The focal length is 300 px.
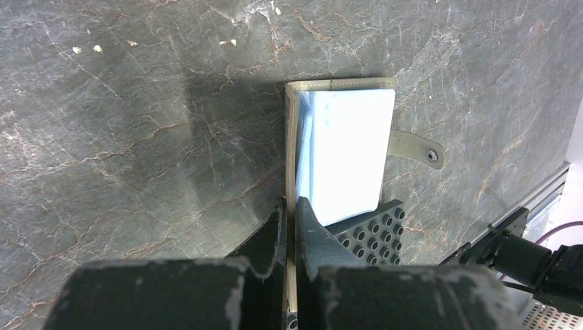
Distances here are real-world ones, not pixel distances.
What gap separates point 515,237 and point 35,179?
1.838 feet

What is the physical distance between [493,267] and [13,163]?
559 millimetres

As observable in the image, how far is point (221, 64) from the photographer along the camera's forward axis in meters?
0.153

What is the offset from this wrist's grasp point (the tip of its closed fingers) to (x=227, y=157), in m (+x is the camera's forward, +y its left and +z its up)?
(0.021, 0.037, 0.024)

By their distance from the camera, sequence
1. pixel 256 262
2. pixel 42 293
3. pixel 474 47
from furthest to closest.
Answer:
pixel 474 47, pixel 42 293, pixel 256 262

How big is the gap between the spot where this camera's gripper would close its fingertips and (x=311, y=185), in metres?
0.051

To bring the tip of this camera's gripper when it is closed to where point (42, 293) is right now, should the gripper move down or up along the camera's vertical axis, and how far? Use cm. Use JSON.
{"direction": "down", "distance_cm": 4.1}

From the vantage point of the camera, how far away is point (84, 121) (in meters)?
0.127

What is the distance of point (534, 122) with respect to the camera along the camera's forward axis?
426 mm

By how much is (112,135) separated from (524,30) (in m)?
0.415

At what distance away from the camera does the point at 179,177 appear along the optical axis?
15.8cm

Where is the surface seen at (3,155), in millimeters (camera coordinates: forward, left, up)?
(116, 115, 4)

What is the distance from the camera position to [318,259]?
75mm

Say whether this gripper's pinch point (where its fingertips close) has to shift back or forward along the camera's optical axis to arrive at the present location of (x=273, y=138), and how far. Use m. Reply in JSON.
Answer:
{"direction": "forward", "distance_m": 0.035}

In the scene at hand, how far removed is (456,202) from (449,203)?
0.016 m

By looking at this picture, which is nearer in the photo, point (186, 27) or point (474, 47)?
point (186, 27)

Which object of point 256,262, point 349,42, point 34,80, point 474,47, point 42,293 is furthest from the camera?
point 474,47

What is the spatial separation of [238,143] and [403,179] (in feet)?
0.568

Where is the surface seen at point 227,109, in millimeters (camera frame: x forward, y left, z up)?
(162, 37, 31)

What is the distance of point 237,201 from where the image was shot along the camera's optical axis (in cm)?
18.2

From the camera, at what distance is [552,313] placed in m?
0.685

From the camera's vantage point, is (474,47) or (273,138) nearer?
(273,138)

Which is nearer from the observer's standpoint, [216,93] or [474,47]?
[216,93]

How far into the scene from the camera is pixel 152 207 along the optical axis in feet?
0.506

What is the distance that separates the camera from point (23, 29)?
109 millimetres

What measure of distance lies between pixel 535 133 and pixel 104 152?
0.542 metres

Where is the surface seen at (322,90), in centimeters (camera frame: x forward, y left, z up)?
(19.3, -1.7, 4.9)
